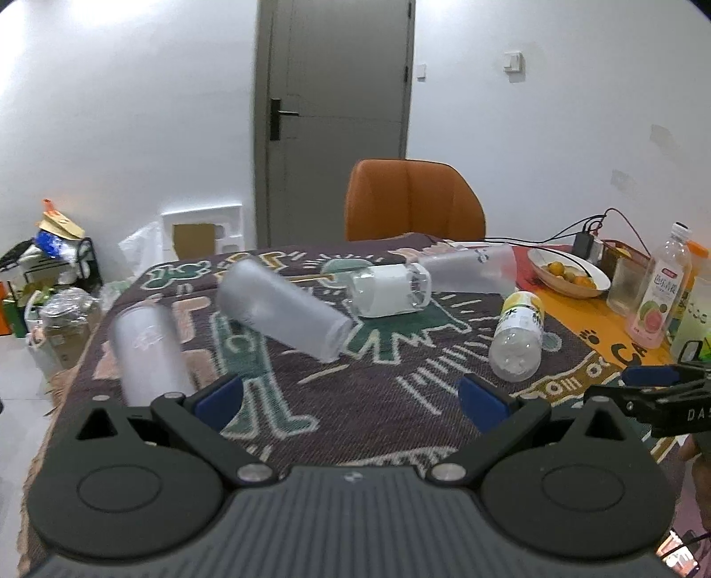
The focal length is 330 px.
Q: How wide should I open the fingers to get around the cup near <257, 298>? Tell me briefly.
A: The cup near <257, 298> is approximately 6.5 centimeters in width.
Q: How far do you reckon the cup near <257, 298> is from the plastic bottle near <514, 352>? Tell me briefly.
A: The distance separating the cup near <257, 298> and the plastic bottle near <514, 352> is roughly 28.5 centimeters.
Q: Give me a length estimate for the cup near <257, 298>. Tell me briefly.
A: End to end, the cup near <257, 298> spans about 15.7 centimeters.
